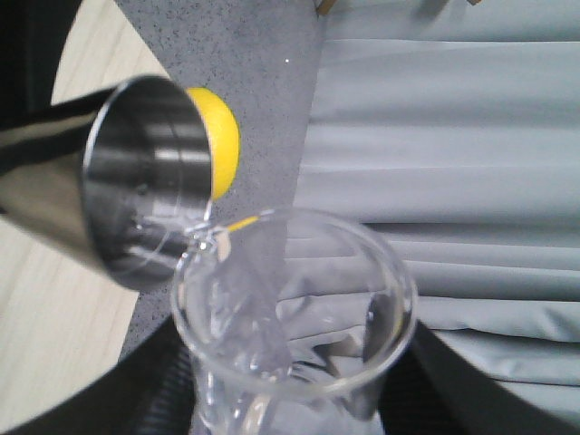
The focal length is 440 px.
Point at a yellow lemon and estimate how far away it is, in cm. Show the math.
Position in the image: (220, 122)
Opposite edges: (208, 90), (230, 185)
Apparent size = √((230 − 208)² + (185 − 90)²) = 98 px
Real size ≈ 6.7 cm
Depth = focal length × real size ÷ apparent size = 440 × 6.7 ÷ 98 = 30.1 cm
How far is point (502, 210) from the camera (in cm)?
60.6
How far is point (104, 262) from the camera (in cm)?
8.1
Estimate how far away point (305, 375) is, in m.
0.12
